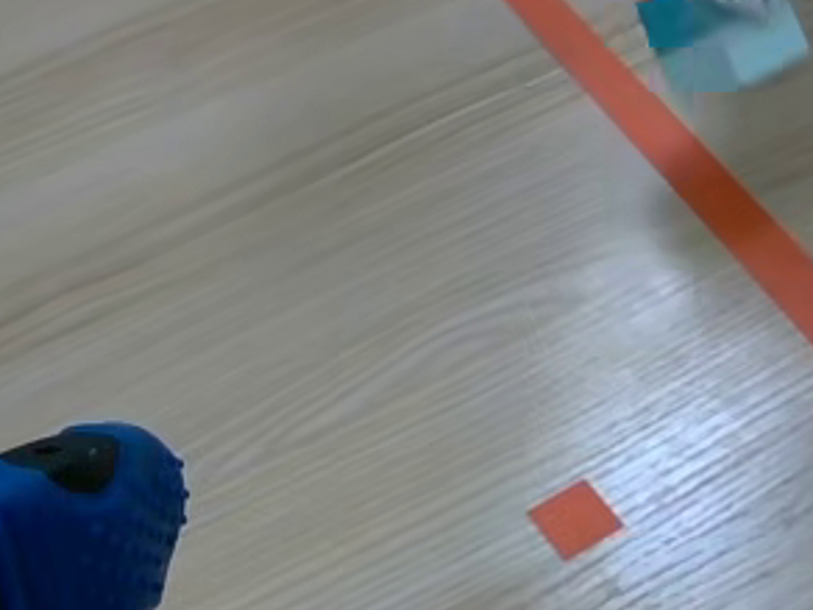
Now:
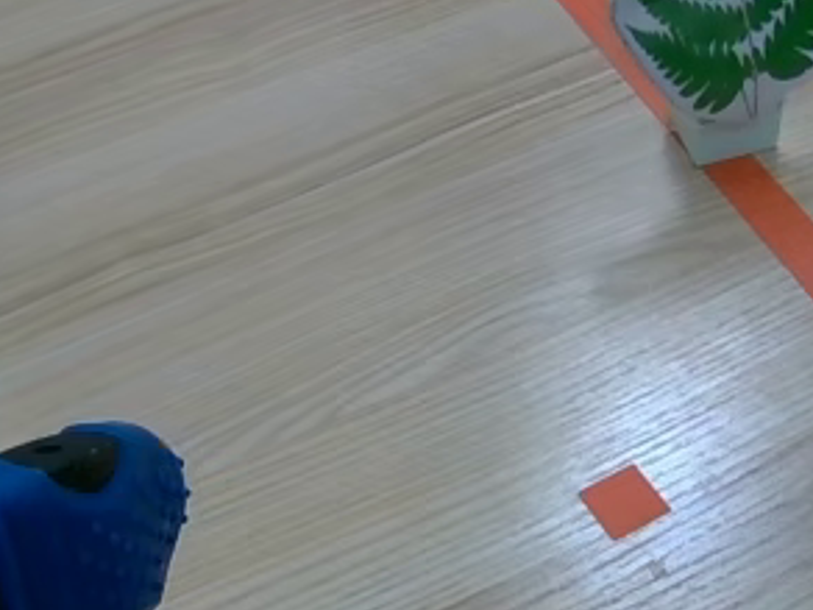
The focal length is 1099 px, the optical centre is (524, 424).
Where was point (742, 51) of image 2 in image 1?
moved
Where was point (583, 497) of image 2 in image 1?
[532, 516]
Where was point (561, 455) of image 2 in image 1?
[509, 473]
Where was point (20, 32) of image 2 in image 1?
out of view
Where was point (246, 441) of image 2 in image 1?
[189, 474]
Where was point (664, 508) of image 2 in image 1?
[616, 524]
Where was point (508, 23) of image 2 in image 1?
[451, 26]
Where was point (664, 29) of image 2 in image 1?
moved
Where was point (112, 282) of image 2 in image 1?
[54, 316]
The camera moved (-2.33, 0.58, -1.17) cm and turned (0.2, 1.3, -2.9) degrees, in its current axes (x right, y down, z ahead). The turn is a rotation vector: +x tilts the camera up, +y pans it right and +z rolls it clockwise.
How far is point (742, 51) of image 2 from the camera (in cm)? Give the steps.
Same point in image 1: it moved, so can't triangulate
Depth by eye ≈ 34.9 cm
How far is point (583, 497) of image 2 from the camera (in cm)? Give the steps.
Same point in image 1: (532, 516)
Lens distortion: small
Without the rotation = (532, 516) rotated by (-0.2, -1.3, 2.9) degrees = (502, 520)
Parallax in x = 502 - 583 = -81 px
Pixels from centre = 502 - 524 = -22 px
Depth = (focal length × move right - pixels from centre × move ahead) / parallax = (1099 × (-2.33) - (-22) × (-1.17)) / (-81) = (-2560.67 - 25.74) / (-81) = -2586.41 / (-81) = 31.9 cm
